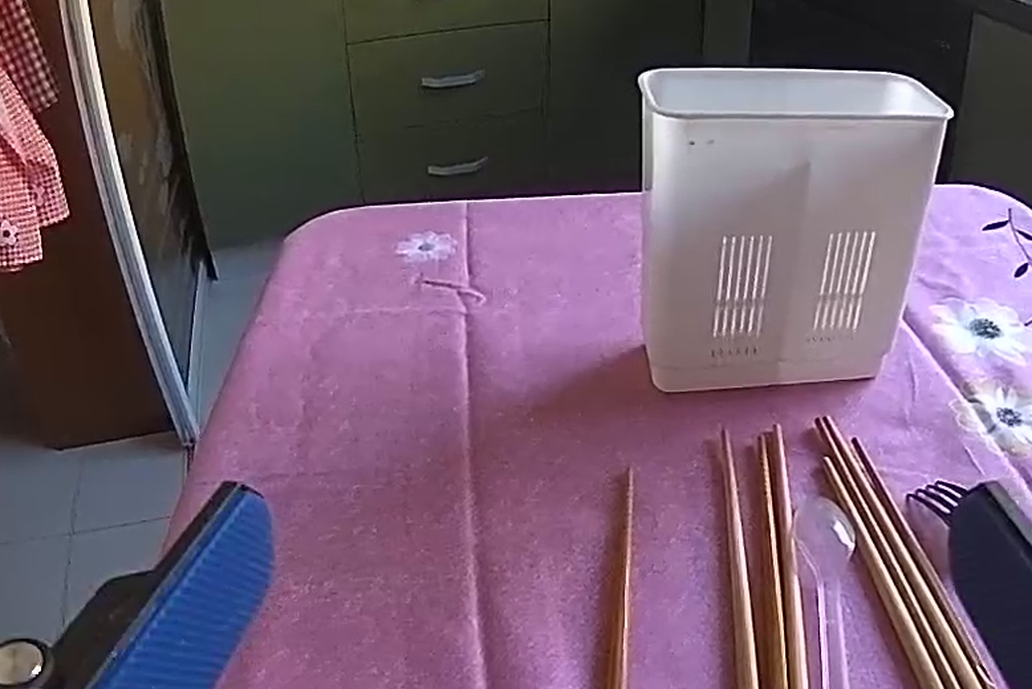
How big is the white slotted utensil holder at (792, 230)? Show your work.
Real size: about 16.6 cm
Edges: (794, 69), (798, 384)
Apparent size = sqrt((798 - 794)^2 + (384 - 69)^2) = 315 px
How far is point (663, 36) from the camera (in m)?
1.96
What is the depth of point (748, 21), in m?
1.78
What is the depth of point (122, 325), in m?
1.21
